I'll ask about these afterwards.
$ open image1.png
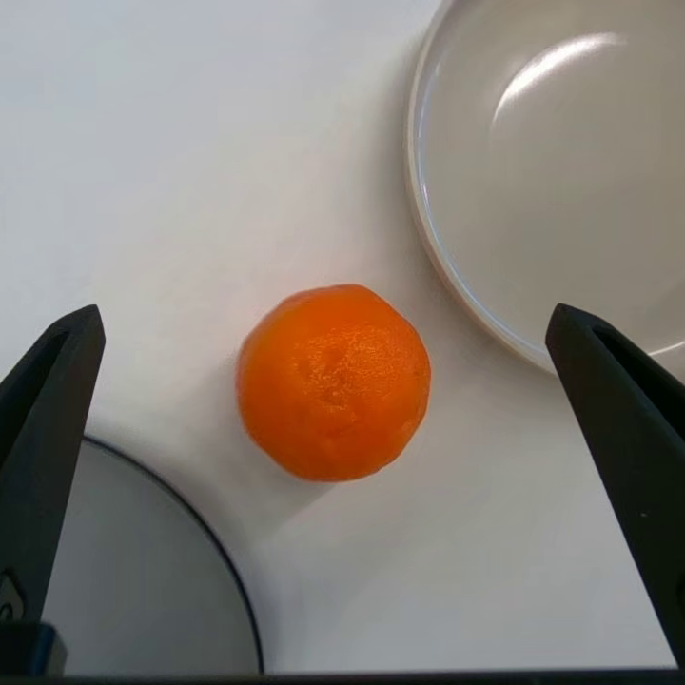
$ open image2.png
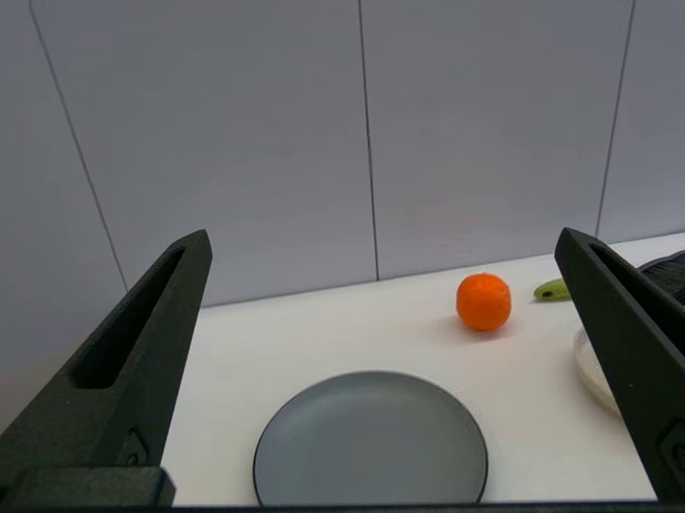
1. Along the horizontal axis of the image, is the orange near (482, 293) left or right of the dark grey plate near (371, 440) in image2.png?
Right
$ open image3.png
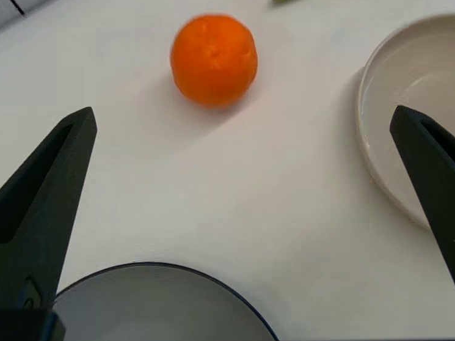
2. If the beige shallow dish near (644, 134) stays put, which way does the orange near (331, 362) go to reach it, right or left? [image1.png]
Right
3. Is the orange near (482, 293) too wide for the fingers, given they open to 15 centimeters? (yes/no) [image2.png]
No
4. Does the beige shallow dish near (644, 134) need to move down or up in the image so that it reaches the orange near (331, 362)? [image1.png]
Down
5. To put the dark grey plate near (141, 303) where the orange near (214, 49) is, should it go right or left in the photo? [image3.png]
Right
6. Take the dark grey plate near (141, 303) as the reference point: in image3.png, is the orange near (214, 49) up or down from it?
Up
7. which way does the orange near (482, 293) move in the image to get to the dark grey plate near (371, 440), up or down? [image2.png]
Down
